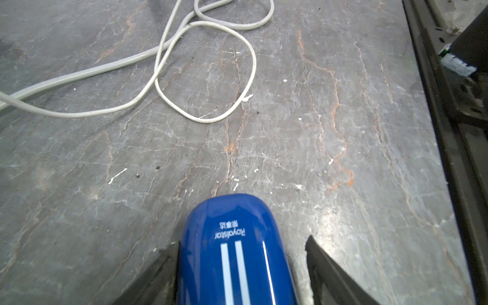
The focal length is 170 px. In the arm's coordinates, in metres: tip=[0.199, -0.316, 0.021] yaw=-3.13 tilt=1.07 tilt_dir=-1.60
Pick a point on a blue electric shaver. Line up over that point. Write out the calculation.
Blue electric shaver: at (232, 253)
Spot straight below the gripper: (242, 250)
Error right in the image ~ -0.006 m
Error up in the image ~ -0.004 m
Image right, in the arm's axes = (cos(yaw), sin(yaw)) = (cos(-3.13), sin(-3.13)) = (-1.000, -0.012)
Image up, in the arm's axes = (-sin(yaw), cos(yaw)) = (0.012, -1.000)
Move = error right * image right + error up * image up = -0.006 * (-1.000, -0.012) + (-0.004) * (0.012, -1.000) = (0.006, 0.004) m
New position = tip + move = (0.199, -0.316) + (0.006, 0.004) = (0.205, -0.312) m
Distance to move = sqrt(0.006**2 + 0.004**2) = 0.007 m
Lined up before moving (within 0.02 m)? 0.007 < 0.02, so yes
